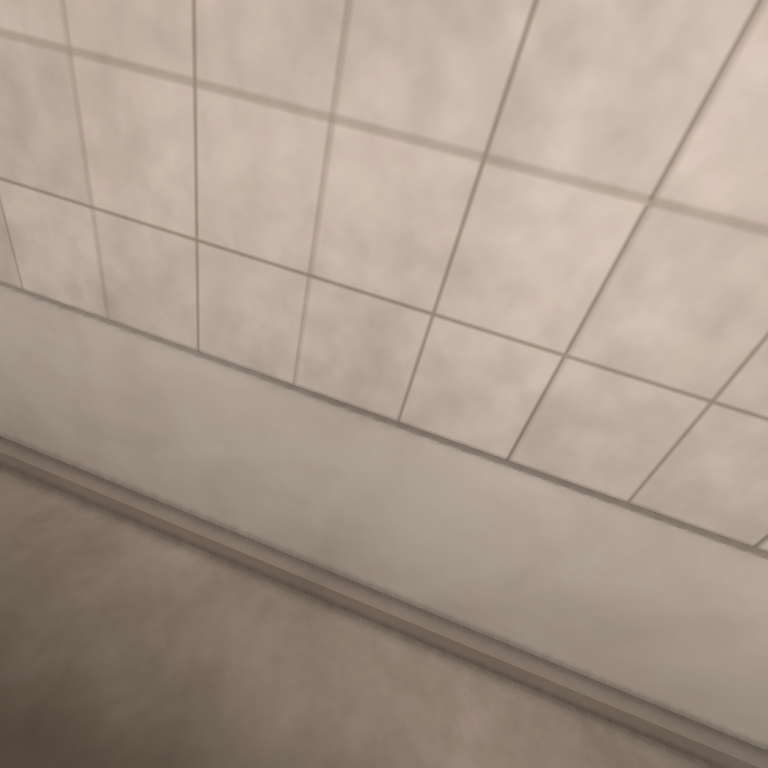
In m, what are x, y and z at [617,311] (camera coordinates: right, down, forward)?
(0.463, -0.144, 0.646)

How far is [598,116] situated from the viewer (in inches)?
21.26

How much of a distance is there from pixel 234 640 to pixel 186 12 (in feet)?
5.270

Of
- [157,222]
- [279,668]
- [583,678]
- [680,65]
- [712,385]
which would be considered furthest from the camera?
[583,678]

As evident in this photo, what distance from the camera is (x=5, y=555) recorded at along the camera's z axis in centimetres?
111.2

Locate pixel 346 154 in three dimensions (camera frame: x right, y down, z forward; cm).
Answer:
(-7.4, -45.5, 64.6)

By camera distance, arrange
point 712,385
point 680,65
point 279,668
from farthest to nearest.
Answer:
point 279,668 > point 712,385 > point 680,65

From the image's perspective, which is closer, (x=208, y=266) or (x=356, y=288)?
(x=356, y=288)

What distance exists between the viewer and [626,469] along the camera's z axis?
0.773 m

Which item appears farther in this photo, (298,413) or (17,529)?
(17,529)

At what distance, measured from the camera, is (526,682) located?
114.6 cm

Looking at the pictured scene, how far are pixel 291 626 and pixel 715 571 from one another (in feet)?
4.208

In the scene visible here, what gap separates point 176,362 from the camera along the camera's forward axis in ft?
3.314

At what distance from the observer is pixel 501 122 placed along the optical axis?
22.51 inches

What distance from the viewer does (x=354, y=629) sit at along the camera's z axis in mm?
1179

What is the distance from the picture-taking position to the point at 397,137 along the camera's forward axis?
0.616m

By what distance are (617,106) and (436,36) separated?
12.60 inches

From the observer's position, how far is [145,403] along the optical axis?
43.90 inches

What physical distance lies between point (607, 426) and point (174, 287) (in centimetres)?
112.5

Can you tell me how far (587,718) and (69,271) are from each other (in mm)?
2169

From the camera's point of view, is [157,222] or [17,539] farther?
[17,539]

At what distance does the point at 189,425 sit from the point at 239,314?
0.502 meters

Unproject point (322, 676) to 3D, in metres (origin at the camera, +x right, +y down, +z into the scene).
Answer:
(-0.196, 0.934, 1.041)
